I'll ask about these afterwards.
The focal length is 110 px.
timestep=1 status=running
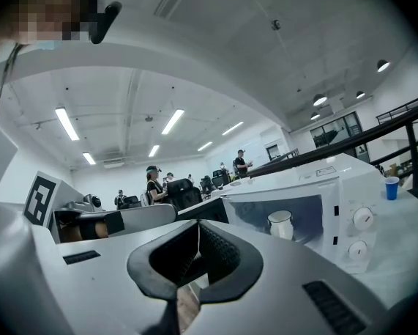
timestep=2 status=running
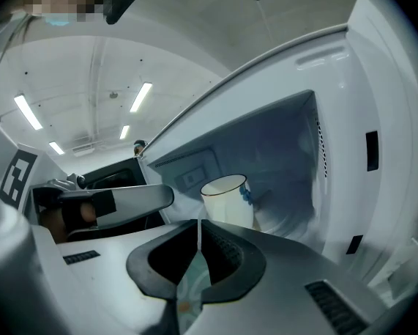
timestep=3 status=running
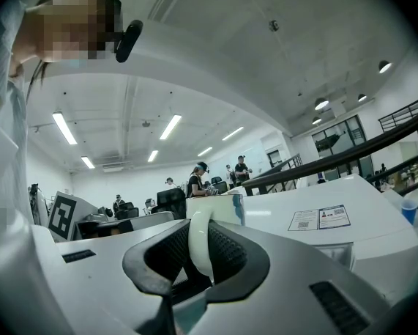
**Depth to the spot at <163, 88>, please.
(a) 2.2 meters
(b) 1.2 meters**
a

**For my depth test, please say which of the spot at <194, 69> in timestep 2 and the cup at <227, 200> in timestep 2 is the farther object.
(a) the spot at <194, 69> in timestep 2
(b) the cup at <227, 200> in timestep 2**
a

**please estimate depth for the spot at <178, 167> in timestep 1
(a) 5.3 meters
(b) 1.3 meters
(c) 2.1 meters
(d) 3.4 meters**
a

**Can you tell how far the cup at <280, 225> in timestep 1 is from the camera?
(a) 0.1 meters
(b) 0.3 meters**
b

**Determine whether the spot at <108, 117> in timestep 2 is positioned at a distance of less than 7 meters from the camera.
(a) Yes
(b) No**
a

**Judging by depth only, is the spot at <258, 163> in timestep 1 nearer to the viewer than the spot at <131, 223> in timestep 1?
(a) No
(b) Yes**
a

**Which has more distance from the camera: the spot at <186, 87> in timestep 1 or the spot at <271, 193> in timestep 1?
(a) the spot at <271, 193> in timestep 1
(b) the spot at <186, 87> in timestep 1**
b

